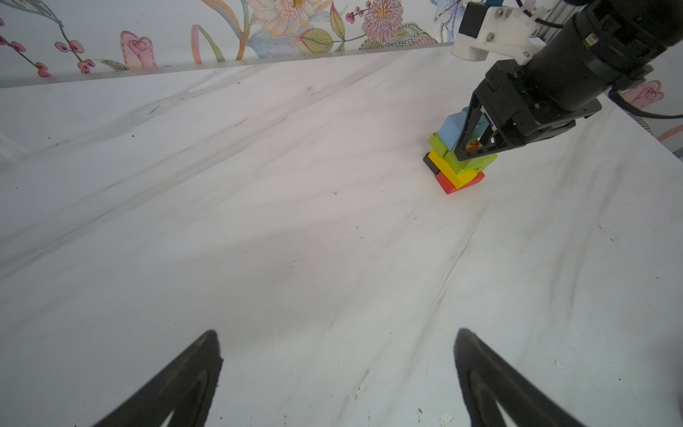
Along the viewing direction, how far away is the yellow slab seen at (446, 170)?
325mm
Range to point (503, 81)?
206mm
Please tell me the depth of point (388, 352) as seen from the camera.
239mm
Which of point (140, 336) and point (218, 164) is at the front, depth-wise?
Point (140, 336)
